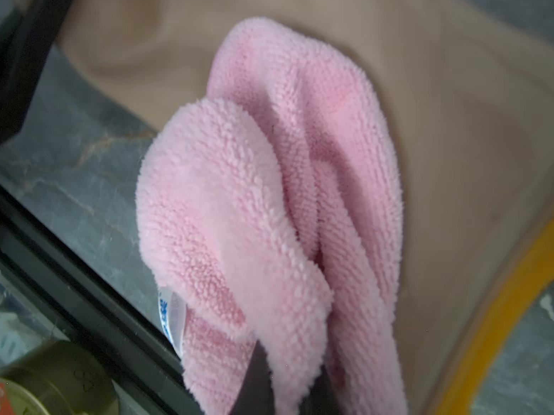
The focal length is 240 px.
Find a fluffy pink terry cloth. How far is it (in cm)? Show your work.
Location: (239, 173)
Endpoints: (265, 18), (273, 389)
Span in the image = sqrt((273 - 265)**2 + (389 - 18)**2) = 371 px
Actual span ~ 12.7 cm
Distance = focal length * actual span / span in the image = 240 * 12.7 / 371 = 8.2 cm
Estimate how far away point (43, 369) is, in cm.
17.5
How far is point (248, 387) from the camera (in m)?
0.06
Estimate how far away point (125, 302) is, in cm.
19.6
